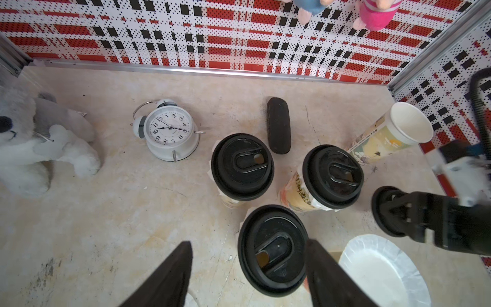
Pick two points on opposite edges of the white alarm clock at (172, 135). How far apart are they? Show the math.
Actual size ≈ 12.1 cm
Endpoints: (151, 112), (189, 154)
Size in pixels = sqrt((189 - 151)^2 + (154 - 112)^2) = 57 px
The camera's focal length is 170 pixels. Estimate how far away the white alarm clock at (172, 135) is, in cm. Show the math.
Depth = focal length * actual size / size in pixels = 170 * 12.1 / 57 = 36.1 cm
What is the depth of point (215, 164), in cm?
23.0
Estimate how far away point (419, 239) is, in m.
0.249
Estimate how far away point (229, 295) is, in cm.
31.5
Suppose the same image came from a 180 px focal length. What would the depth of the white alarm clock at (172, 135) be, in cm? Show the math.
Depth = focal length * actual size / size in pixels = 180 * 12.1 / 57 = 38.2 cm
